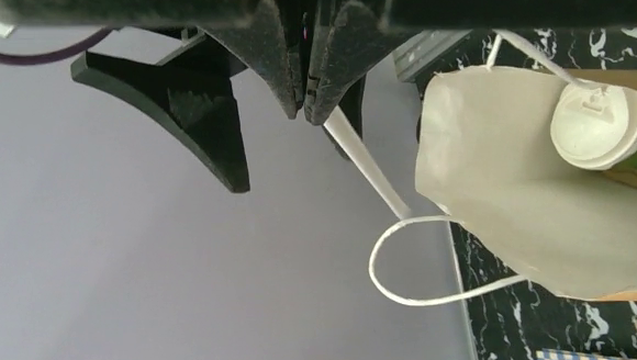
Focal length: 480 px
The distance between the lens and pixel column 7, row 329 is 58.3 cm.
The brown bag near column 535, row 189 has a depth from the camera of 46.4 cm.
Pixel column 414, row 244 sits 85.2 cm from the camera.
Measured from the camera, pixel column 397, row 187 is 85.7 cm away.
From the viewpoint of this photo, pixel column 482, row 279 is 76.7 cm away.
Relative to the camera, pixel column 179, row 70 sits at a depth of 28.4 cm.
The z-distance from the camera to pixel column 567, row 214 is 41.9 cm.
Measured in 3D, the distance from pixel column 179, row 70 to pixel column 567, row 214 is 34.3 cm.
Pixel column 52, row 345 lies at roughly 60.1 cm from the camera.
